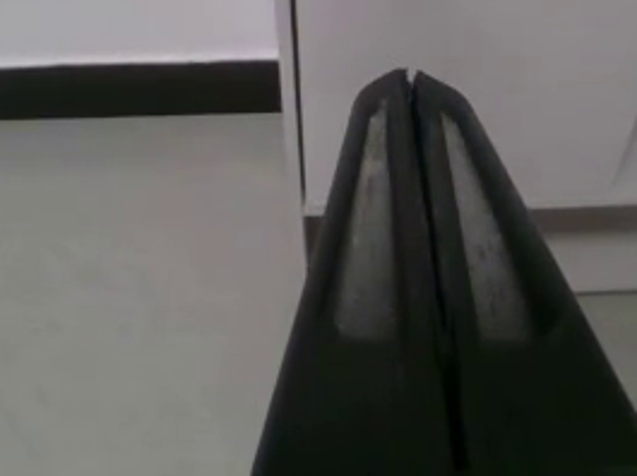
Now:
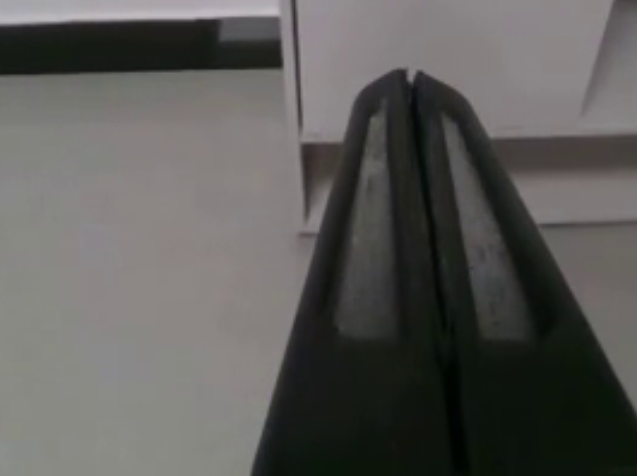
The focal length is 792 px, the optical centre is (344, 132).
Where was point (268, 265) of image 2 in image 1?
[269, 341]
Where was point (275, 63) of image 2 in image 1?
[277, 104]
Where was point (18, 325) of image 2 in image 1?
out of view
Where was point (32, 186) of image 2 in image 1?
[13, 248]
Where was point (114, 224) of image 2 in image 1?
[101, 293]
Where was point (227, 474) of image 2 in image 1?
out of view
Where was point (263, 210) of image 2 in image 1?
[264, 276]
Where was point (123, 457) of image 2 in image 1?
out of view
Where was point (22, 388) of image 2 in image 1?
out of view
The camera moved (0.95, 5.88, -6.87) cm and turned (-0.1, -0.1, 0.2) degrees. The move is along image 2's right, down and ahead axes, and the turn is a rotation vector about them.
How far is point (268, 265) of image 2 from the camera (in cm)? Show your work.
Same point in image 1: (269, 341)
Lens distortion: small
With the camera's turn undone = (269, 341) rotated by (0.1, 0.1, -0.2) degrees = (271, 340)
Parallax in y = 340 − 265 = 75 px
Pixels from centre = 340 − 132 = 208 px
Depth = (focal length × move down − pixels from centre × move ahead) / parallax = (792 × 5.88 − 208 × (-6.87)) / 75 = (4656.96 − (-1428.96)) / 75 = 6085.92 / 75 = 81.1 cm
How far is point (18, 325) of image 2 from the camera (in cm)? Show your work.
Same point in image 1: out of view, so can't triangulate
Estimated depth ≈ 75.8 cm
